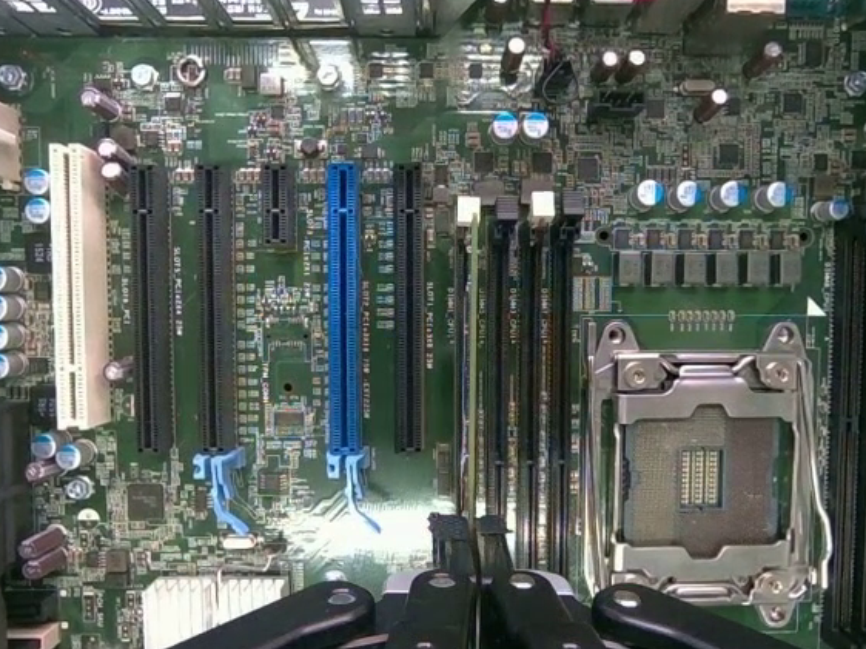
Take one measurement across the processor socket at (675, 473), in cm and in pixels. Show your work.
Actual size: about 7.8 cm
Opposite edges: (584, 473), (817, 475)
Apparent size = sqrt((817 - 584)^2 + (475 - 473)^2) = 233 px
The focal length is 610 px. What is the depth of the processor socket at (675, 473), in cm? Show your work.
Distance from the camera = focal length * actual size / apparent size = 610 * 7.8 / 233 = 20.4 cm
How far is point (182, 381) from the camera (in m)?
0.197
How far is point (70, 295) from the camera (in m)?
0.183
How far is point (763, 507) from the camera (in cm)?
20.0
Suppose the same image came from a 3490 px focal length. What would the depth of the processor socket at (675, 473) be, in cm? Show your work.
Distance from the camera = focal length * actual size / apparent size = 3490 * 7.8 / 233 = 116.8 cm
